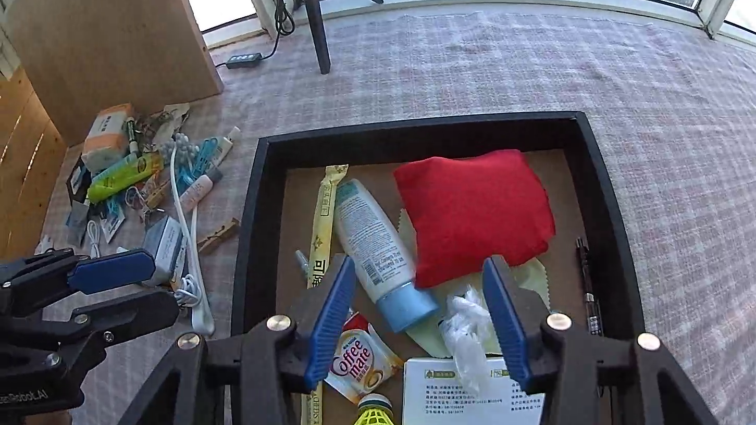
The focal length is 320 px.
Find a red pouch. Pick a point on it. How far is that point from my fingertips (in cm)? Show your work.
Where the fingertips would meet: pixel (420, 266), depth ≈ 12.9 cm
Red pouch: pixel (473, 210), depth ≈ 23.6 cm
Forward = object depth − fingertip depth = 23.6 − 12.9 = 10.7 cm
Right of the fingertips ≈ 4.0 cm
Down from the fingertips ≈ -1.2 cm
Distance = √(forward² + right² + down²) = √(10.7² + 4.0² + (-1.2)²) = 11.5 cm
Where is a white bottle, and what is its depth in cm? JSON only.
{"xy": [383, 262], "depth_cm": 23.5}
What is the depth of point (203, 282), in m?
0.26
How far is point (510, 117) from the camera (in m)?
0.28
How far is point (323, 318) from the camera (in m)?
0.08
